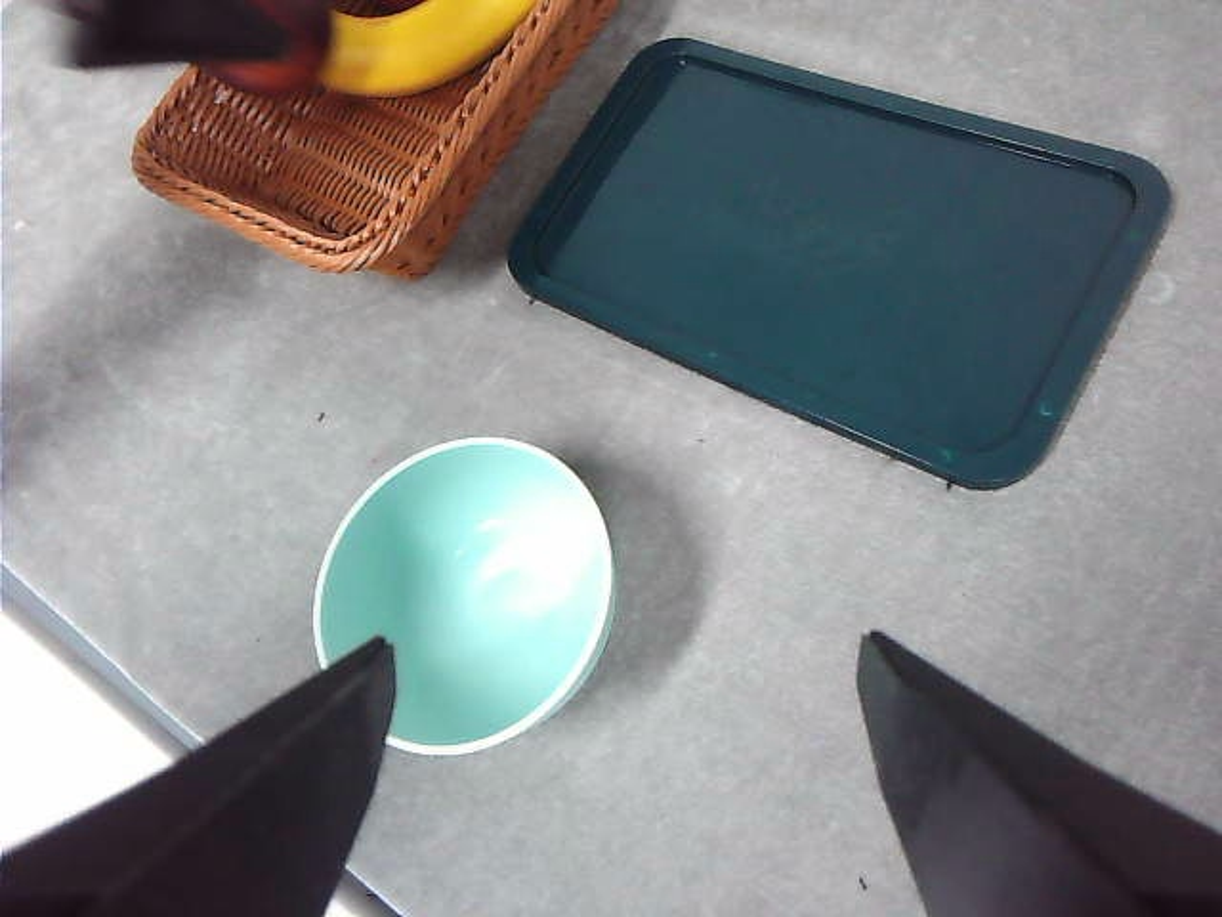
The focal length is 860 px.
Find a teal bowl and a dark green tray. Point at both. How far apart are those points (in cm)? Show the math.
Teal bowl: pixel (466, 593), depth ≈ 37.9 cm
Dark green tray: pixel (841, 249), depth ≈ 38.9 cm
Difference in the image plane ≈ 22.7 cm
Depth difference = 38.9 - 37.9 = 1.0 cm
Total distance = √(difference in the image plane² + depth difference²) = √(22.7² + 1.0²) = 22.7 cm
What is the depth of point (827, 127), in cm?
41.5
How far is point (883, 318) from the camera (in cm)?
37.1
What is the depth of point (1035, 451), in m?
0.331
